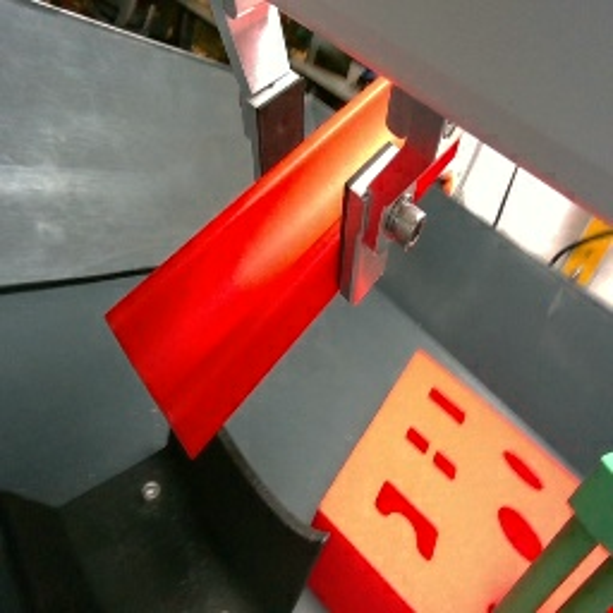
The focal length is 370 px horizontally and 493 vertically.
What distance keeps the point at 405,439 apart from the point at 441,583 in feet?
0.298

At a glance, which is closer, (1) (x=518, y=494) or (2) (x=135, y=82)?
(1) (x=518, y=494)

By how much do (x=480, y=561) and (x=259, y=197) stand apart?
0.236m

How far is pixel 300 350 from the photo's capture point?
1.367 feet

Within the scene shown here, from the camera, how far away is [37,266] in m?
0.322

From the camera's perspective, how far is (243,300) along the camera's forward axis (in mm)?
108

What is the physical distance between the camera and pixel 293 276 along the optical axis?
115mm

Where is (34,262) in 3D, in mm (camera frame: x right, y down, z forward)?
(-230, -29, 321)

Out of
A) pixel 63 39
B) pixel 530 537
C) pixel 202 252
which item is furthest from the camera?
pixel 63 39

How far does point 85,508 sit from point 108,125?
298 millimetres

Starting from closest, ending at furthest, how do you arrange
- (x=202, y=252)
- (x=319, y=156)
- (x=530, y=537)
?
1. (x=202, y=252)
2. (x=319, y=156)
3. (x=530, y=537)

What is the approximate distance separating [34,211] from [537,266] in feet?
1.880

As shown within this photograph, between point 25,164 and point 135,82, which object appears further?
point 135,82

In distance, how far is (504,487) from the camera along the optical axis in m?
0.306

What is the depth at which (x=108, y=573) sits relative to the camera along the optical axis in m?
0.199

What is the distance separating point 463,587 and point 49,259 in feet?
1.229

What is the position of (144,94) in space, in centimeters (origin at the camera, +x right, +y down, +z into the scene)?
(-17.8, -18.3, 42.7)

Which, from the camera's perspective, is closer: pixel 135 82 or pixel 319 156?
pixel 319 156

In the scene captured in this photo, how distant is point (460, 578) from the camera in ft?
0.748

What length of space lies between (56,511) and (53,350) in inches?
4.60

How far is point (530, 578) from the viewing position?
7.91 inches

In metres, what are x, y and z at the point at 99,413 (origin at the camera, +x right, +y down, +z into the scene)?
(-0.145, 0.058, 0.270)

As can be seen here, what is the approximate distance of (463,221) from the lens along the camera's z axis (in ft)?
1.765
